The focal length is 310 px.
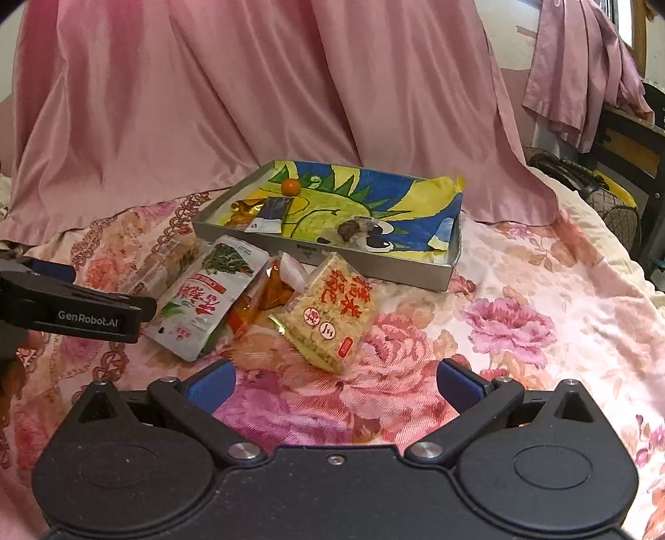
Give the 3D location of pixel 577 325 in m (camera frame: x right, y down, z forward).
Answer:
(0.304, 0.050, 0.302)

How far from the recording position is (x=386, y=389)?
0.841 feet

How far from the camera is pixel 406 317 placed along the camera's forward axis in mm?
316

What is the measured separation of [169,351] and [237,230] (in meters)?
0.173

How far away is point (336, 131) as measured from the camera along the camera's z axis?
0.574m

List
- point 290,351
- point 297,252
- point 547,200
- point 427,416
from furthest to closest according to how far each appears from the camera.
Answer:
point 547,200, point 297,252, point 290,351, point 427,416

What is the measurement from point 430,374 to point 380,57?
53.3cm

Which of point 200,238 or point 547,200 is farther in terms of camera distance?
point 547,200

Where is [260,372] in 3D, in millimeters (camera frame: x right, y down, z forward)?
(-68, 78, 269)

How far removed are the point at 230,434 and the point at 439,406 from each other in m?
0.224

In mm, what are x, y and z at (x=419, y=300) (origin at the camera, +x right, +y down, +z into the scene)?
(91, 15, 332)

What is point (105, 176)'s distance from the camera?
517 millimetres

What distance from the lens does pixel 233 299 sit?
0.310 meters

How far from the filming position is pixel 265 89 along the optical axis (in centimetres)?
51.5

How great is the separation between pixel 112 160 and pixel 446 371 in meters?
0.741

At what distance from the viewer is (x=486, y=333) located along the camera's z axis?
30.1 centimetres

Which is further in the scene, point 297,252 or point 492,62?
point 492,62

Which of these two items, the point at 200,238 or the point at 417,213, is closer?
the point at 200,238

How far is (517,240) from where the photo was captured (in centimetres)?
40.9

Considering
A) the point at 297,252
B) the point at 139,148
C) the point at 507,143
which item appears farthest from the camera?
the point at 139,148

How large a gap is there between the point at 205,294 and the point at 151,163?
1.497ft

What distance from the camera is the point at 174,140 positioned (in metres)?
0.560

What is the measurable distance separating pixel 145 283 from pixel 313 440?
0.837 ft
